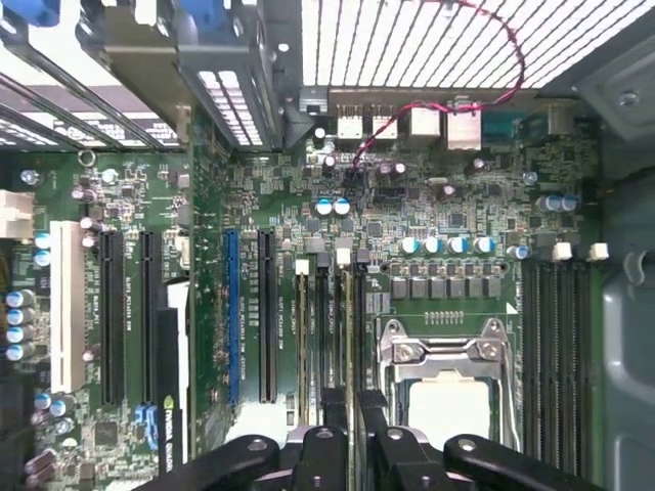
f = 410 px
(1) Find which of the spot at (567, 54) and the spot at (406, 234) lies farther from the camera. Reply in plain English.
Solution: The spot at (406, 234) is more distant.
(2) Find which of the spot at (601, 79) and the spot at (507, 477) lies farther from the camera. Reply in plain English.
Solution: The spot at (601, 79) is more distant.
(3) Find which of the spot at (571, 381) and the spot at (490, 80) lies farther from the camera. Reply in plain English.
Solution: The spot at (571, 381) is more distant.
